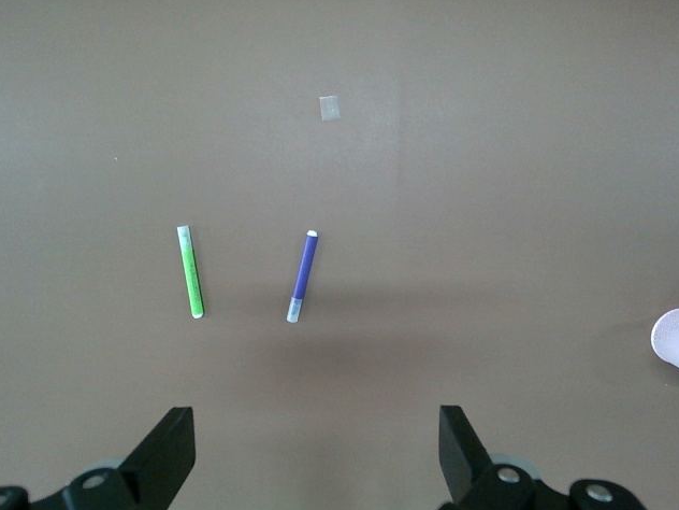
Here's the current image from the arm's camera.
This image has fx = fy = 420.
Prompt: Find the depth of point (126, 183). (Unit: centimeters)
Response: 56.6 cm

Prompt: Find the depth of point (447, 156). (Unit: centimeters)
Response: 54.1 cm

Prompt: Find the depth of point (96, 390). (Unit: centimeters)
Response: 61.4 cm

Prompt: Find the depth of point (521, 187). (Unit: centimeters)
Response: 54.3 cm

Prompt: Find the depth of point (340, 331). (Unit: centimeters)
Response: 58.5 cm

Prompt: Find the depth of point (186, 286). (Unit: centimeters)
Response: 58.3 cm

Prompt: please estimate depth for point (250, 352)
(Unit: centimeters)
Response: 59.4 cm

